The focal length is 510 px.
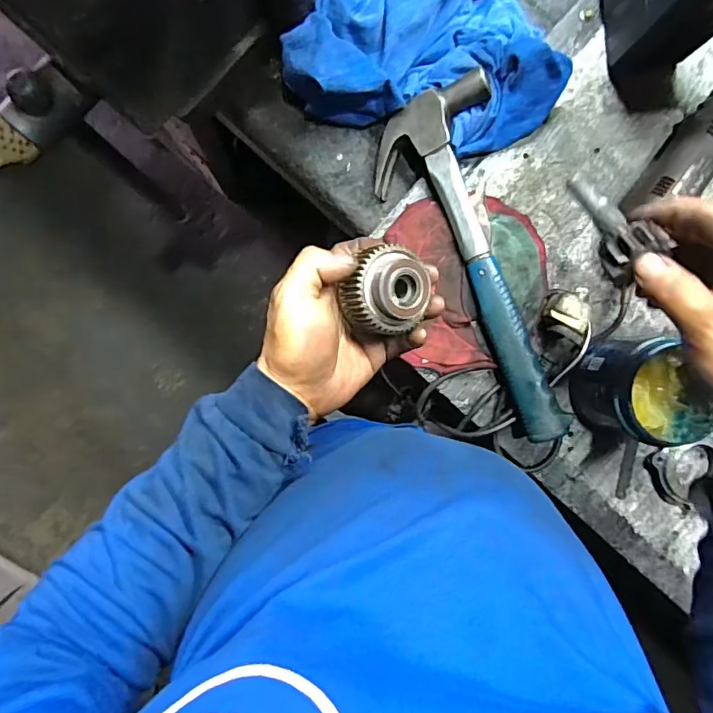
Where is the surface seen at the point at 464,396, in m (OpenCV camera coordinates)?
(0.107, 0.039, 0.500)

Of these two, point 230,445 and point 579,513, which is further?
point 579,513

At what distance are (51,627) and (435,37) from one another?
0.541 meters

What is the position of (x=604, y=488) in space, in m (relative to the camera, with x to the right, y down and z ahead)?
(0.253, 0.135, 0.510)

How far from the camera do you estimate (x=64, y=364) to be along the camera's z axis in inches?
53.56

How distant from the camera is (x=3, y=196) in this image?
4.322ft

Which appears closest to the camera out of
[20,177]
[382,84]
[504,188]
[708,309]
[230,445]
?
[708,309]

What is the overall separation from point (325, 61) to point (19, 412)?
131.3cm

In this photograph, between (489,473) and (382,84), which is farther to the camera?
(382,84)

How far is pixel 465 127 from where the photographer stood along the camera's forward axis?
47.1 cm

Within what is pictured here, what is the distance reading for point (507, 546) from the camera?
286mm

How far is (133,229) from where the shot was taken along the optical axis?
4.257ft

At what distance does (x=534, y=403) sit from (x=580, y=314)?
0.304ft

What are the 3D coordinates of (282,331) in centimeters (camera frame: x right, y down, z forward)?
(-4.8, -1.6, 33.5)

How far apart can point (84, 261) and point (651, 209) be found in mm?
1380

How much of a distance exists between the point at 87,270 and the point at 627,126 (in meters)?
1.285

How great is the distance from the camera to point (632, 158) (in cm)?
49.6

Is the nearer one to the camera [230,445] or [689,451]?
[230,445]

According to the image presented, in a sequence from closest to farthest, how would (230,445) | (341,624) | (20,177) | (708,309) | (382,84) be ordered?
(341,624), (708,309), (230,445), (382,84), (20,177)

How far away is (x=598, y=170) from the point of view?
1.620ft

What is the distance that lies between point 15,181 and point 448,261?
1293 millimetres

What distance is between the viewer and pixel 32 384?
1.350 m

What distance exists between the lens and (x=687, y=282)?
289 mm
